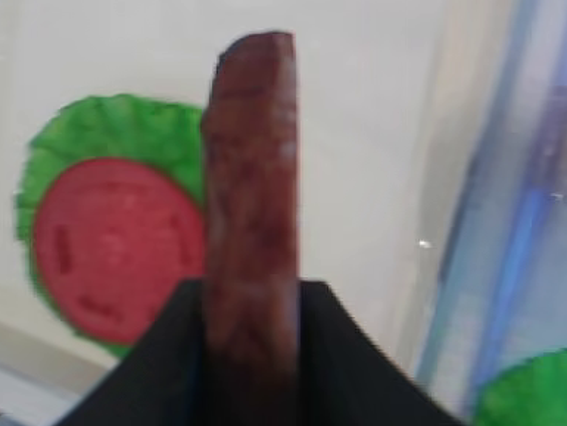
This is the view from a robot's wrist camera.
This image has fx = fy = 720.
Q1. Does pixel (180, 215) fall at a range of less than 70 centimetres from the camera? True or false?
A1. true

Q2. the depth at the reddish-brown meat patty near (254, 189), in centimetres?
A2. 9.3 centimetres

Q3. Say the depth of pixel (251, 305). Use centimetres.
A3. 9.3 centimetres

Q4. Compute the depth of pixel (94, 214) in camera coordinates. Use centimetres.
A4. 30.8 centimetres

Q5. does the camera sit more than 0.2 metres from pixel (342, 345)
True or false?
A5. false

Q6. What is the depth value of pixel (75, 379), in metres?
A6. 0.342 metres

